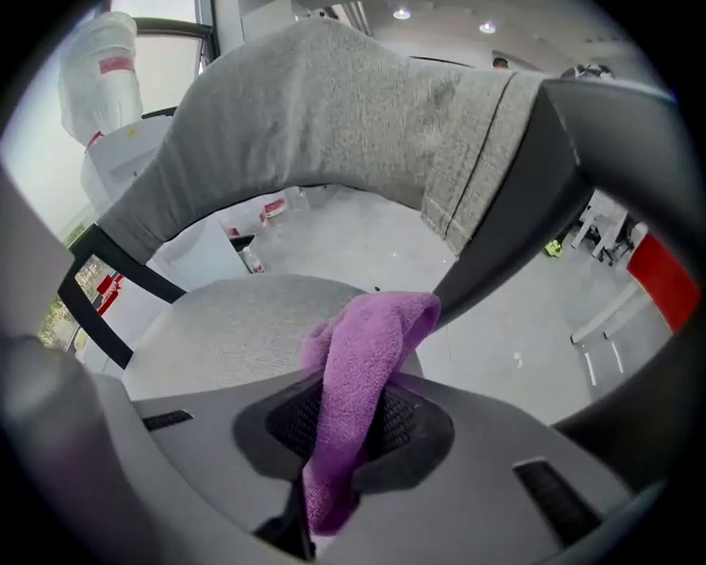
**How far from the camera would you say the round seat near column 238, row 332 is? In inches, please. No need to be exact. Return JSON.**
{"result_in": 7}

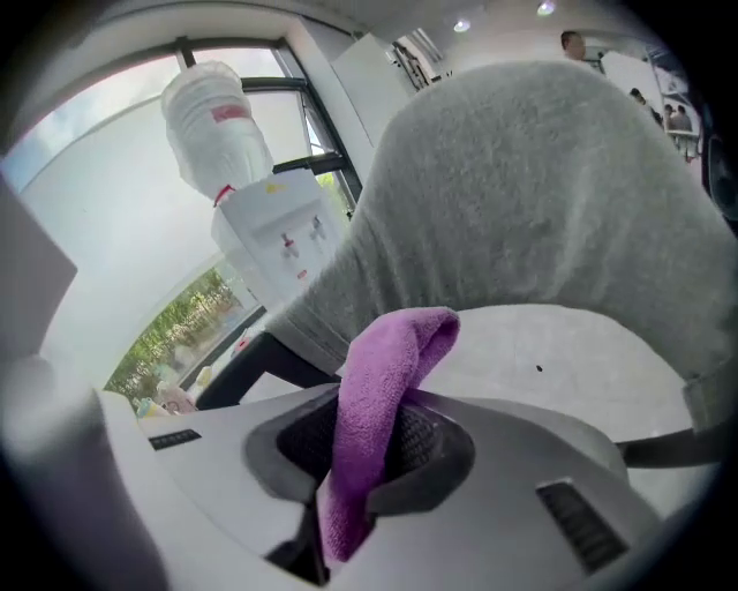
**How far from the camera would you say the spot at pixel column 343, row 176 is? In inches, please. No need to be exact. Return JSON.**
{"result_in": 53}

